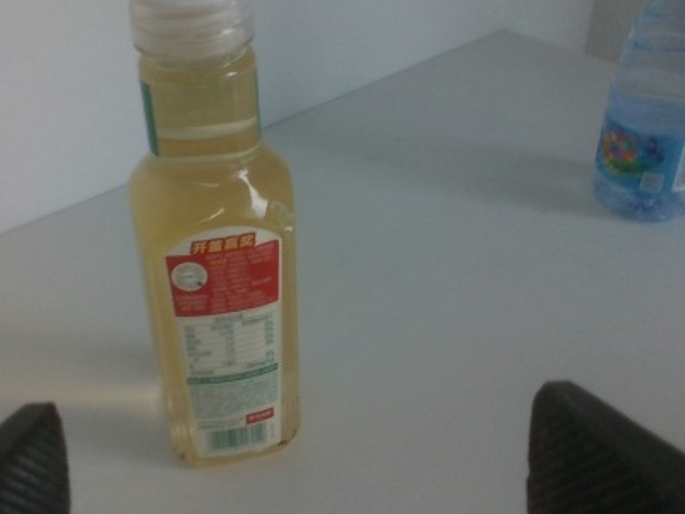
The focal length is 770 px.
Which one is more distant from the lens: the spot at (185, 472) or the spot at (665, 0)? Tell me briefly.
Answer: The spot at (665, 0) is further.
How far away does the label at (226, 329) sit from the point where this was shot in cm? Round it. Tell me briefly.
Answer: 30 centimeters from the camera.
I need to know which of the spot at (105, 256) and the spot at (228, 362) is farther from the camera. Tell me briefly.
Answer: The spot at (105, 256), by depth.
